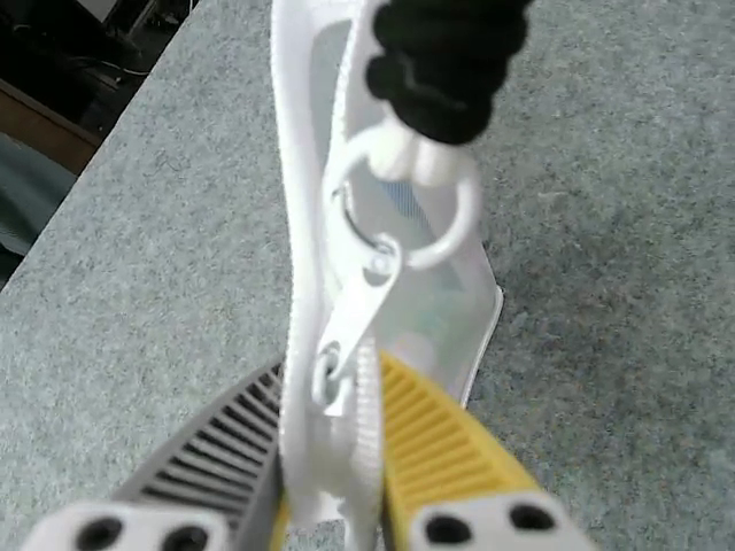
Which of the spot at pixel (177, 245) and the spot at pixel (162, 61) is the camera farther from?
the spot at pixel (162, 61)
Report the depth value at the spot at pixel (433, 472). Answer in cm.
9.0 cm
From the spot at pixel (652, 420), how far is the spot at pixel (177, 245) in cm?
31.3 cm
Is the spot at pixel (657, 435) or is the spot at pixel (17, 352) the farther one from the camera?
the spot at pixel (17, 352)
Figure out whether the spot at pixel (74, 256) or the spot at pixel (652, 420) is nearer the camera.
the spot at pixel (652, 420)
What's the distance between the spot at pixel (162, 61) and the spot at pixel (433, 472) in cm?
44.1 cm
